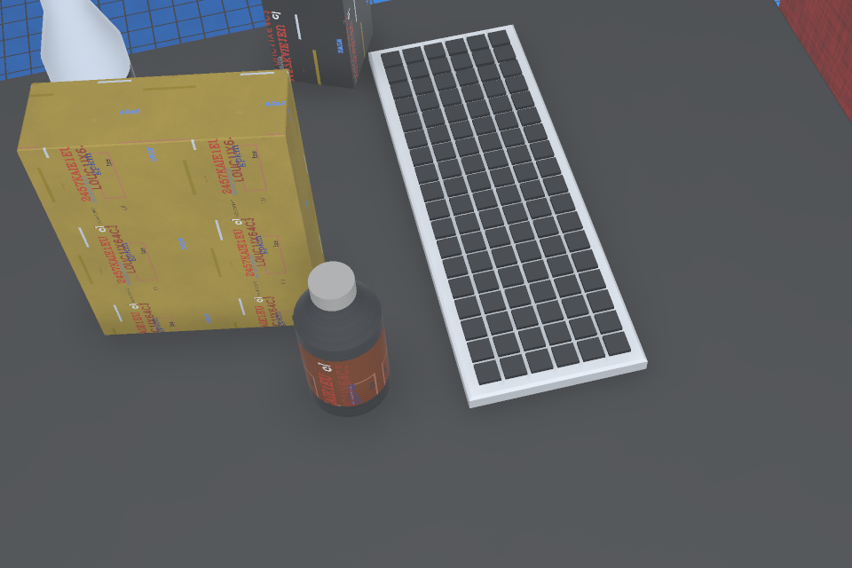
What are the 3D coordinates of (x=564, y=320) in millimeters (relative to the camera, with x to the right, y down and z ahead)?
(101, 27, 876)

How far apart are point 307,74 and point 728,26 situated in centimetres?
37.2

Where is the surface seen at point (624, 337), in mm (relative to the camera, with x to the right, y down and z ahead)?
(141, 38, 862)

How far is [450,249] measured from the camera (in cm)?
91.4

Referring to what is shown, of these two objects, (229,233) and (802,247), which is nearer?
(229,233)

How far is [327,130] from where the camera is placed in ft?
3.33

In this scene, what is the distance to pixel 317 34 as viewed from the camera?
0.99 m

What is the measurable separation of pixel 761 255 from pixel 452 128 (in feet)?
0.87

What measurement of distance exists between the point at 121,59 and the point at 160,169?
17.0cm

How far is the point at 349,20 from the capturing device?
98.9 centimetres

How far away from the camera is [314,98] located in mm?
1036

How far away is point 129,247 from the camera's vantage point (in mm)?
816

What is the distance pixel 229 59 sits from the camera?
1.07m

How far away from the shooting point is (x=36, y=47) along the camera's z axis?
2000mm

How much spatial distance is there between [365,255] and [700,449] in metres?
0.29

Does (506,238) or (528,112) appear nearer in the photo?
(506,238)

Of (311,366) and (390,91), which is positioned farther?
(390,91)

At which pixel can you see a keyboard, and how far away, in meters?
(501, 219), 0.929 meters
